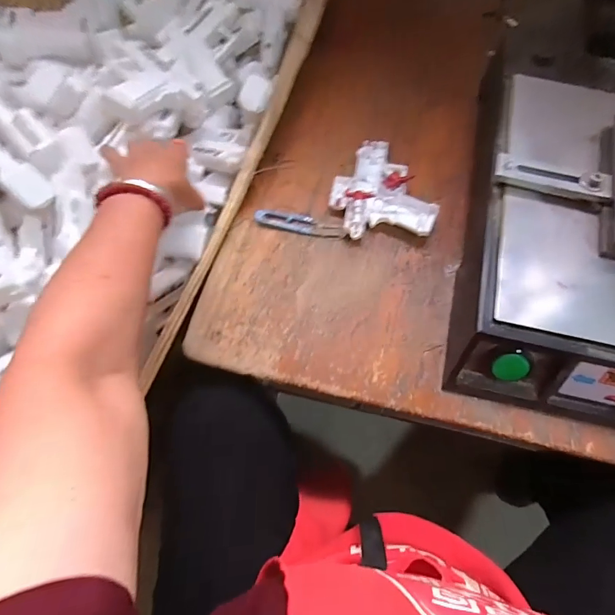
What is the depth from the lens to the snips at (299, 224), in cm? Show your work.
Edge pixels: (253, 216), (345, 232)
Actual size across the view: about 11.3 cm
Size in pixels = sqrt((345 - 253)^2 + (232 - 216)^2) = 93 px
Focal length: about 390 px
Depth = focal length * actual size / size in pixels = 390 * 11.3 / 93 = 47.4 cm
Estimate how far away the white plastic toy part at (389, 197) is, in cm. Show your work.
Edge pixels: (328, 206), (439, 206)
Actual size across the view: about 14.0 cm
Size in pixels = 439 - 328 = 111 px
Depth = focal length * actual size / size in pixels = 390 * 14.0 / 111 = 49.2 cm
